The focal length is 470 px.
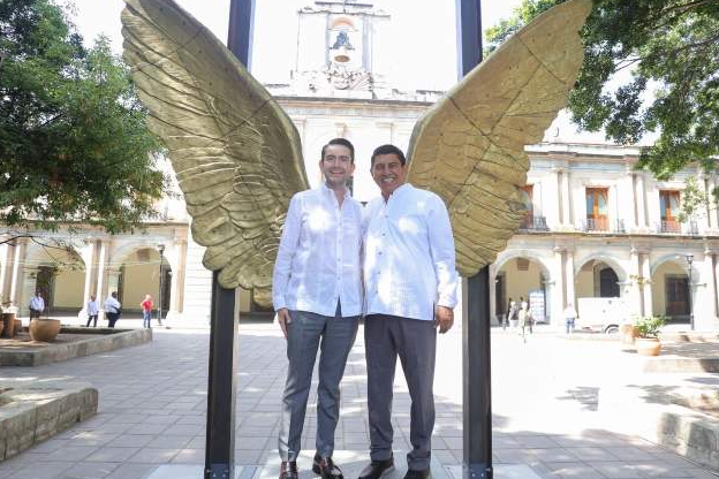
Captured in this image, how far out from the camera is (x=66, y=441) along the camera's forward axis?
13.8 ft

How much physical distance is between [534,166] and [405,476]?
24042mm

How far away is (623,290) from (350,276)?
86.5 feet

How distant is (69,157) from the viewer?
30.7 ft

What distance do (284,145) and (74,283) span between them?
92.0ft

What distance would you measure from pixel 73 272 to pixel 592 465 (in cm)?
2826

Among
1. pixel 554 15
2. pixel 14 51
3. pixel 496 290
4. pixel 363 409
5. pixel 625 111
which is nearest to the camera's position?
pixel 554 15

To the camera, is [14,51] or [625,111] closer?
[625,111]

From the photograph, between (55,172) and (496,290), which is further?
(496,290)

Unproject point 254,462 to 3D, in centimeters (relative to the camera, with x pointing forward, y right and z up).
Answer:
(378, -84, -177)

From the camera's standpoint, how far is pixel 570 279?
23634 mm

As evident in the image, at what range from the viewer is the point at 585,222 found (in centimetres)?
2441

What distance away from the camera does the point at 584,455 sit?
398 centimetres

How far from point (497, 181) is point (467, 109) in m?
0.46

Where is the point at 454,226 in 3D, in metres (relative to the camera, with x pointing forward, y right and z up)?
(2.85, 0.57, 0.08)

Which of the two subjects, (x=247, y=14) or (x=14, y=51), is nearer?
(x=247, y=14)

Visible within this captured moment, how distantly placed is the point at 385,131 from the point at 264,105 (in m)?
19.3

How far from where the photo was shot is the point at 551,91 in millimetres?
2576

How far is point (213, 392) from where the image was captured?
8.65 feet

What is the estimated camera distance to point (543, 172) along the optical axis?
24.6 metres

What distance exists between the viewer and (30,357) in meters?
8.11

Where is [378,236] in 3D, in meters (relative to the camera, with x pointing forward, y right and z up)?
(2.52, 0.10, 0.02)

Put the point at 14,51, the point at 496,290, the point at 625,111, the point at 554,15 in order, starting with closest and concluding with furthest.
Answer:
the point at 554,15
the point at 625,111
the point at 14,51
the point at 496,290
